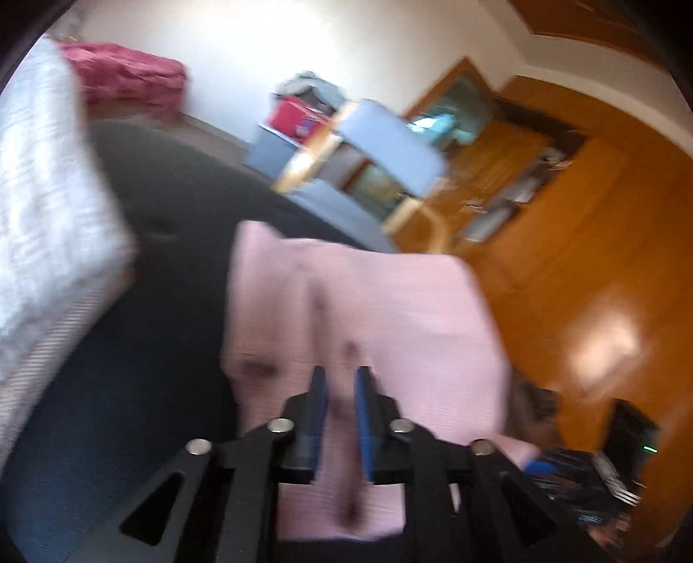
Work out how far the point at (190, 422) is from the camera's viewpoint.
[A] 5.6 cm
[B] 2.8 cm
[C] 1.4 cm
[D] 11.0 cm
[D] 11.0 cm
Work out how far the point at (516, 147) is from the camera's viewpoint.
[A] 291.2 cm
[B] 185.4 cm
[B] 185.4 cm
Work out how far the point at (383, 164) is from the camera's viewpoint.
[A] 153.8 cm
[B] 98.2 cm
[B] 98.2 cm
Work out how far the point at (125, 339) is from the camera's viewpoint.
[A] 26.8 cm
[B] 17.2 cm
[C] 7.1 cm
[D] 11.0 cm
[D] 11.0 cm
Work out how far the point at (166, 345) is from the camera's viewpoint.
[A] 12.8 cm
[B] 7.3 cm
[A] 12.8 cm
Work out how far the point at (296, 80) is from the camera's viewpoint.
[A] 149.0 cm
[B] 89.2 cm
[A] 149.0 cm
